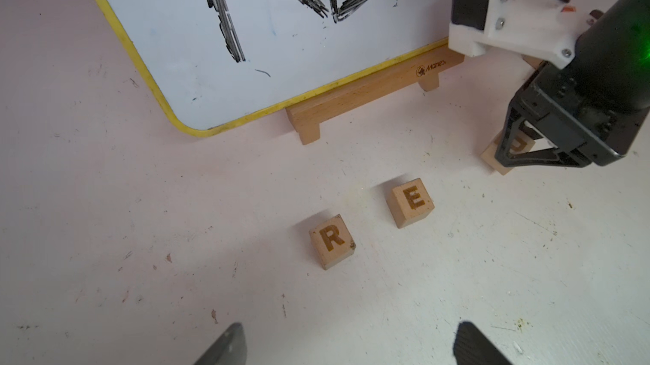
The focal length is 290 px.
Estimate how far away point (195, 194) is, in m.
0.272
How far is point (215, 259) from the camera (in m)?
0.251
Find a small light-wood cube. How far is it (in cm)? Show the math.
Pixel: (333, 242)
Opposite edges: (322, 223), (342, 260)
Apparent size = √((342 - 322)² + (260 - 223)²) = 42 px
Actual size ≈ 3.3 cm
Depth = focal length · actual size / apparent size = 290 · 3.3 / 42 = 22.8 cm
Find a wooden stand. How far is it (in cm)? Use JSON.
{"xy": [419, 69], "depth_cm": 28.2}
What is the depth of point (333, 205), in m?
0.277
